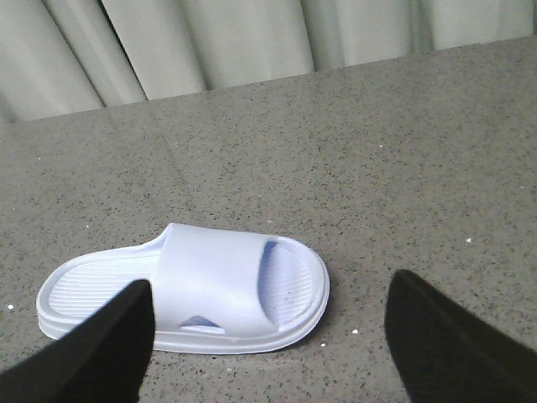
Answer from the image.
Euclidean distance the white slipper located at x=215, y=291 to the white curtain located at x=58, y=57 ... 505 millimeters
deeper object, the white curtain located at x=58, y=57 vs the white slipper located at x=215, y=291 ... the white curtain
